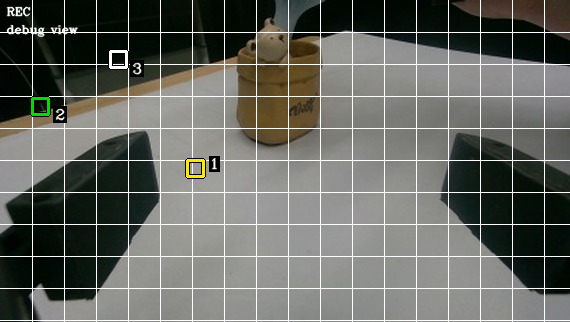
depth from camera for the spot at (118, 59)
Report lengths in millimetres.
1509 mm

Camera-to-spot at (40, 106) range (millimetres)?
1331 mm

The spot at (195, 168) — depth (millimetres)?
250 mm

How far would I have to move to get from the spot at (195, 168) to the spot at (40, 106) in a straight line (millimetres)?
1529 mm

